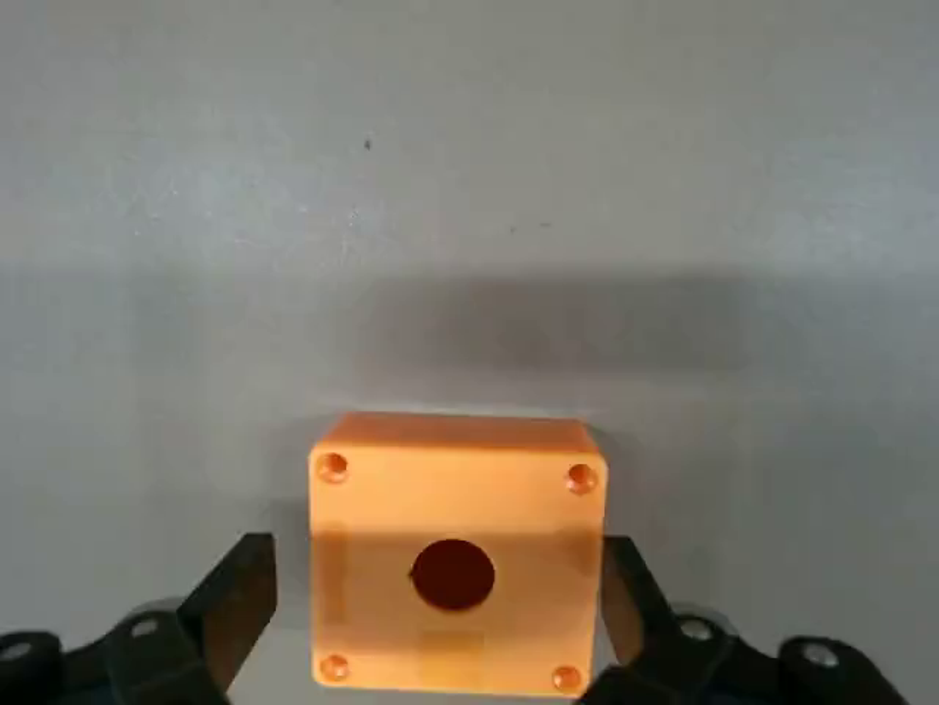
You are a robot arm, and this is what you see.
Prompt: teleop check: sideways distance from claw to the square orange plastic button box at 458,525?
Response: Right: 0.005 m

Prompt: In the wrist cam view, is the square orange plastic button box at 458,525 up or down from where the gripper points, and by how much?
Response: Up: 0.009 m

